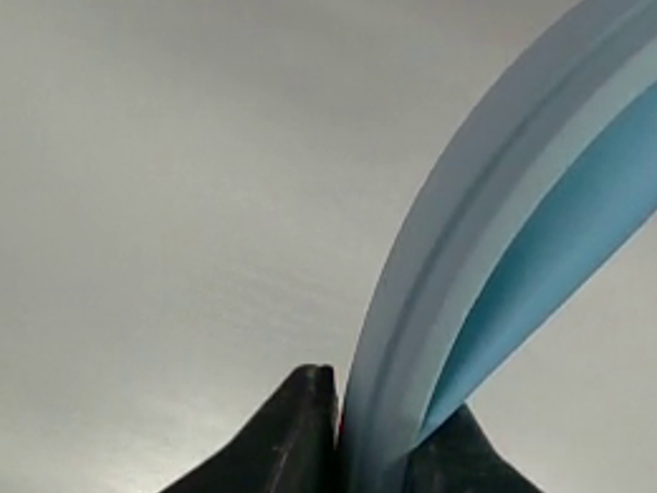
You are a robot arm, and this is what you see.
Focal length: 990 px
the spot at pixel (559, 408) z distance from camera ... 0.441 metres
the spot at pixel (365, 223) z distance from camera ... 0.438 metres
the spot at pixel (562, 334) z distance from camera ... 0.457 metres
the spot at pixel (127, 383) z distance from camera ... 0.373 metres
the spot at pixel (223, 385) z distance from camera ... 0.386 metres
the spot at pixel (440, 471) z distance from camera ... 0.100 metres
